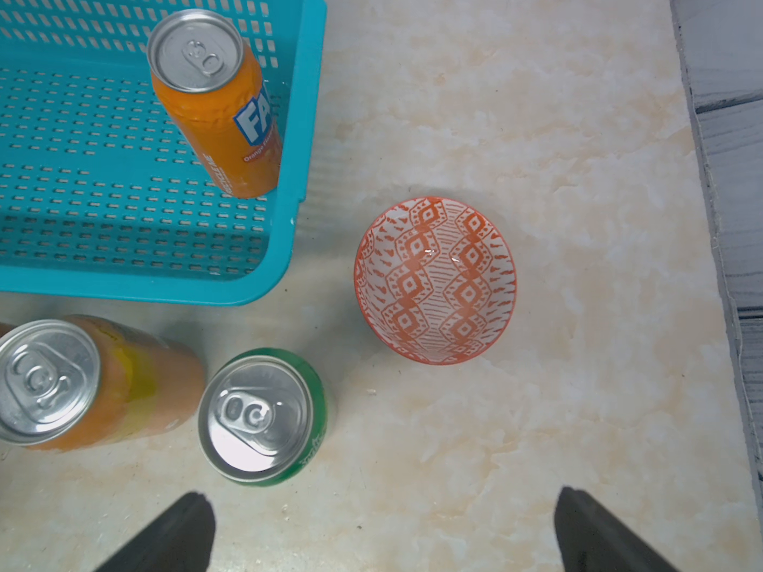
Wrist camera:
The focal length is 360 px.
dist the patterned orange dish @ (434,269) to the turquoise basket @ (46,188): 33.1 cm
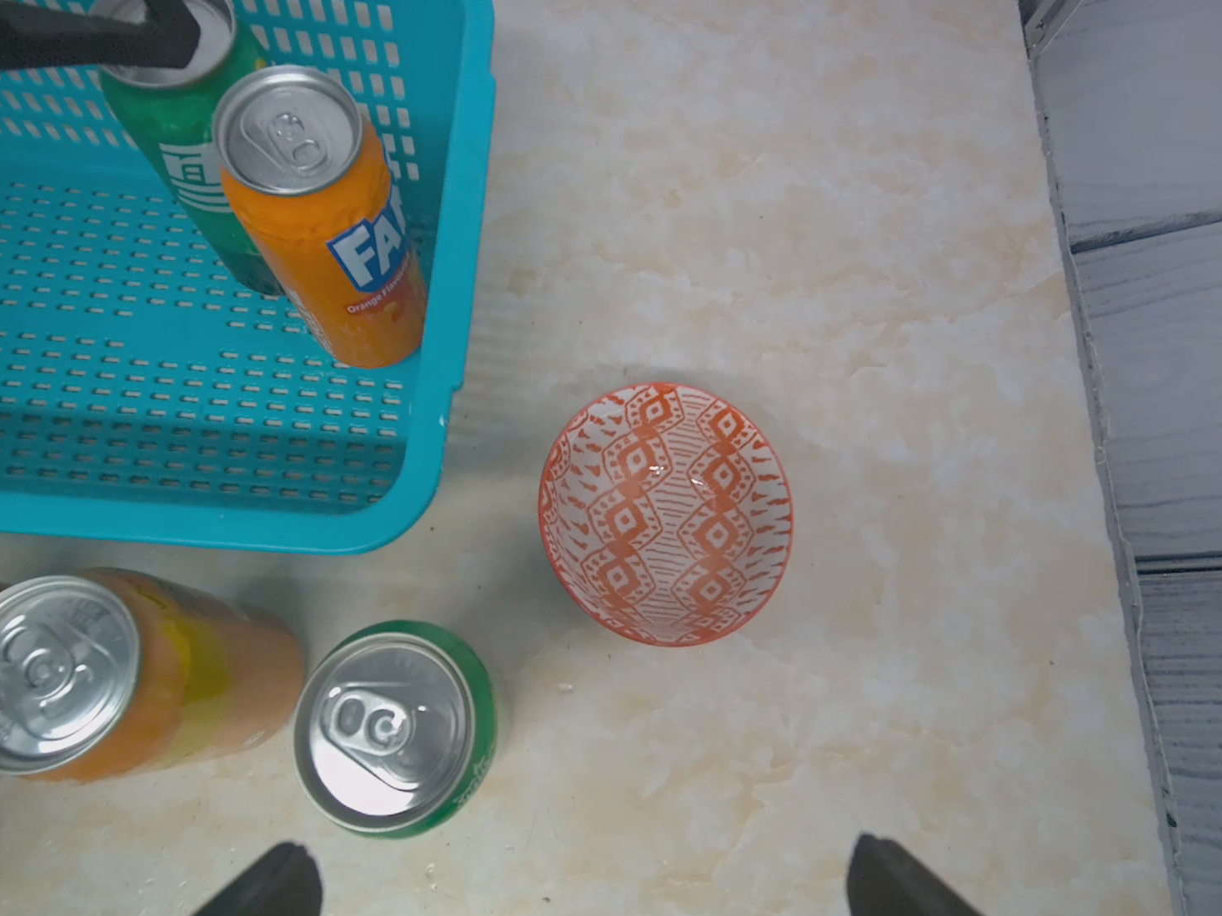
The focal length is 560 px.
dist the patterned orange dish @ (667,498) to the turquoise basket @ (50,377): 33.4 cm
